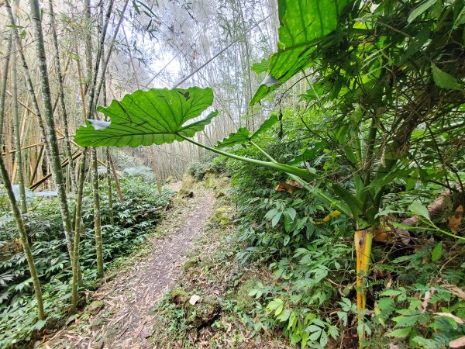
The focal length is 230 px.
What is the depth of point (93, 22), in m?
2.120
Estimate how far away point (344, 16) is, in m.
0.684
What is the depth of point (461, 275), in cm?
77.9
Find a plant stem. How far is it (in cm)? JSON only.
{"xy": [258, 162], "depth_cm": 99.0}
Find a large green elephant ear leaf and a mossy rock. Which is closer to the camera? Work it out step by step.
Large green elephant ear leaf: at (149, 118), depth ≈ 110.5 cm
Mossy rock: at (198, 309), depth ≈ 183.7 cm
Depths: 110.5 < 183.7
Answer: large green elephant ear leaf
